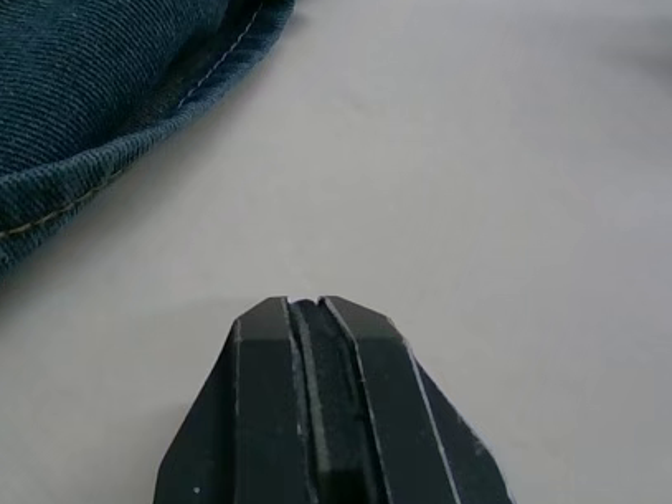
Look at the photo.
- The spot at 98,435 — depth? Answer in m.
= 0.095
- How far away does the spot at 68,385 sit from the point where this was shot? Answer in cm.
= 9.9
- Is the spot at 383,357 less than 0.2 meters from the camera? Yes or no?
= yes
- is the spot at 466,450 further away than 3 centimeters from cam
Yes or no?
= yes
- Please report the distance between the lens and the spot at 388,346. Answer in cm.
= 7.1
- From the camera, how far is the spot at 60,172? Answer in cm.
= 10.1
